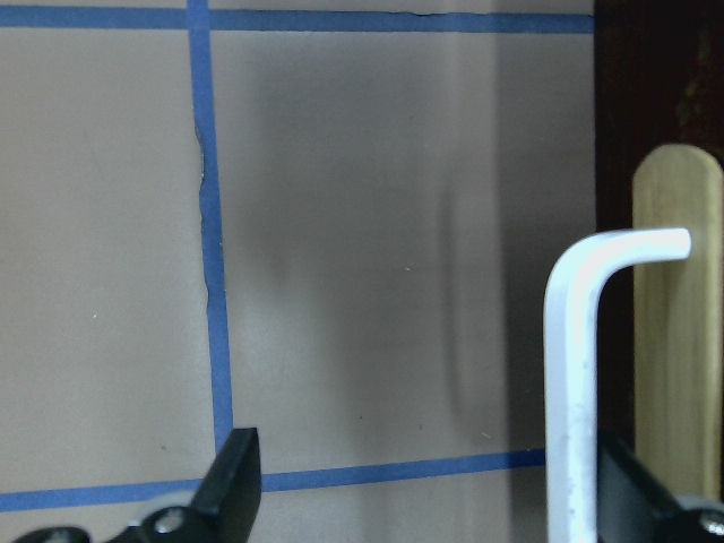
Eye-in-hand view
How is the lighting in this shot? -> The light is rather dim and uneven, with soft shadows falling across the middle and right of the surface.
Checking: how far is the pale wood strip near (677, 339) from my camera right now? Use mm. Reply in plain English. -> About 154 millimetres from the camera.
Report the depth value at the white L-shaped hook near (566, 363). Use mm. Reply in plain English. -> It's roughly 135 millimetres from the lens.
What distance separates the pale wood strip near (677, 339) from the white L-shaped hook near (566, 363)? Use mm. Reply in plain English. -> I'd say 44 millimetres.
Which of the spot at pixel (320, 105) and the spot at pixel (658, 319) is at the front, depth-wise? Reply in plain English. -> That's the spot at pixel (658, 319).
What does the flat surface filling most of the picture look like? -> It is a plain greyish-beige surface with a few small specks, marked out with lines of blue tape.
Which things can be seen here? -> There is a white bent bar, a pale wooden piece with a rounded end, a dark brown panel, blue tape lines and black gripper parts at the bottom edge.
